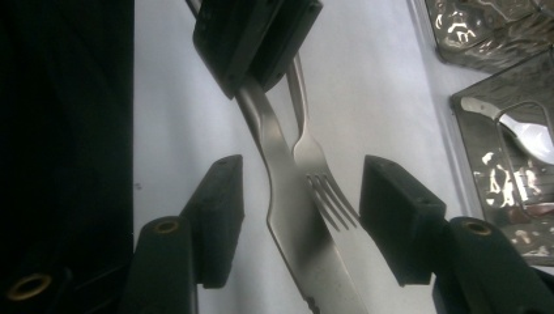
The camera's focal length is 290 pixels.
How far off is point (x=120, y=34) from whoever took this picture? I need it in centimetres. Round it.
16 centimetres
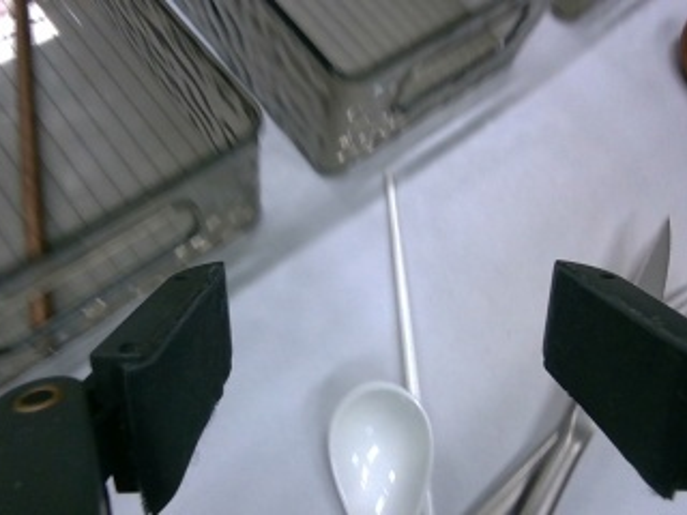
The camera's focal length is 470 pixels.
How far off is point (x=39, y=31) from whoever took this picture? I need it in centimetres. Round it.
25 centimetres
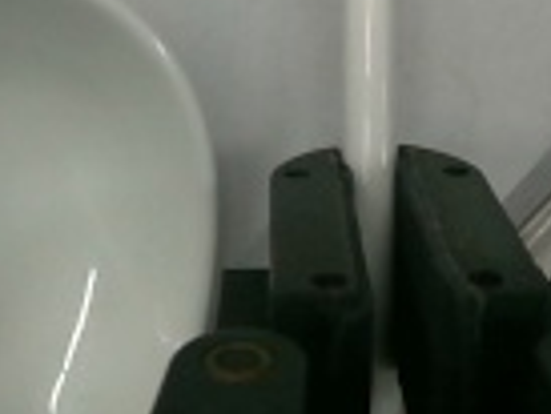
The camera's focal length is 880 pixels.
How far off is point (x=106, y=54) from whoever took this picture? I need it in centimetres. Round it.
11 centimetres
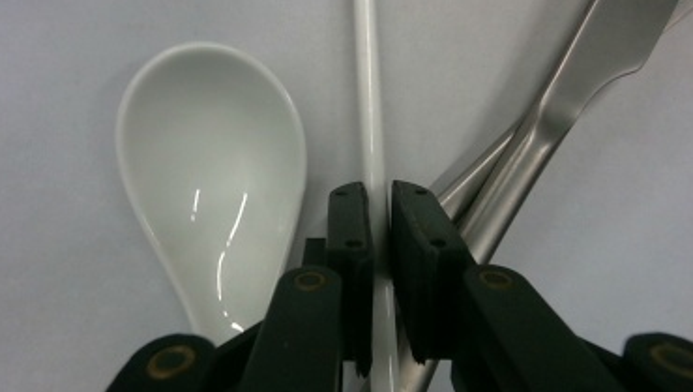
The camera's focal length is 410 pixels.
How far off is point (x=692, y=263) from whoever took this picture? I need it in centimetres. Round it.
13 centimetres
